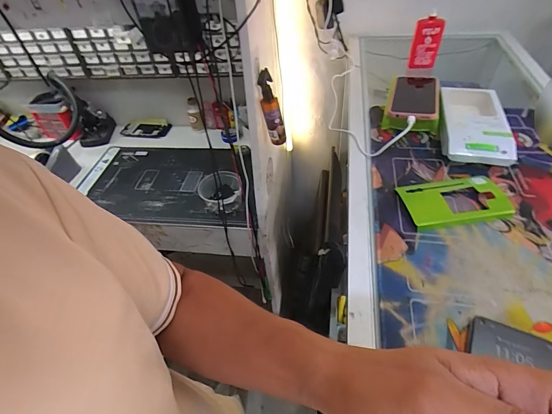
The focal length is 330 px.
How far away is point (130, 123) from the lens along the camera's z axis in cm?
109.9

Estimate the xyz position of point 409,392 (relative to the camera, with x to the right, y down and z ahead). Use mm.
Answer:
(65, 89, 158)

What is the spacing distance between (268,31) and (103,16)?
1.015ft

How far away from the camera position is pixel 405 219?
43.7 cm

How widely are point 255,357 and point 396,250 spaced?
233 mm

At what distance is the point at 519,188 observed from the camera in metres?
0.46

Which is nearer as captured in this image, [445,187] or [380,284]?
[380,284]

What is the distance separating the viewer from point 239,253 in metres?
0.90

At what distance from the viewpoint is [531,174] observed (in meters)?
0.49

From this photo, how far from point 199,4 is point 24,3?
355 millimetres

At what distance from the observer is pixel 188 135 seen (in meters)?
1.08

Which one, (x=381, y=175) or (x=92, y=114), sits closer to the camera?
(x=381, y=175)

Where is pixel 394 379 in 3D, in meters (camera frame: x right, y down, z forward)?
(0.060, 0.088, 0.167)

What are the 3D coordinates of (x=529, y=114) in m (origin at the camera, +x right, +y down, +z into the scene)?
(0.450, -0.163, 0.581)

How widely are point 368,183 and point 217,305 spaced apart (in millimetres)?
300

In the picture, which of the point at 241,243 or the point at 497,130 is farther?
the point at 241,243

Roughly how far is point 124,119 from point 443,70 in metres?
1.00

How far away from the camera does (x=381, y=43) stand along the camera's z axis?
2.831ft

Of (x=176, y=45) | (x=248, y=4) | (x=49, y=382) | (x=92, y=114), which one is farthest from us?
(x=92, y=114)

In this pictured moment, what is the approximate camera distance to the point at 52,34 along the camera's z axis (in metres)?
0.81

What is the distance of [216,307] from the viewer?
31.4 cm

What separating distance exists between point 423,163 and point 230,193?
0.50m

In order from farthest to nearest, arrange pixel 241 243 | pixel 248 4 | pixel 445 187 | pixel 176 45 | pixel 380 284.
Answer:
pixel 241 243, pixel 176 45, pixel 248 4, pixel 445 187, pixel 380 284
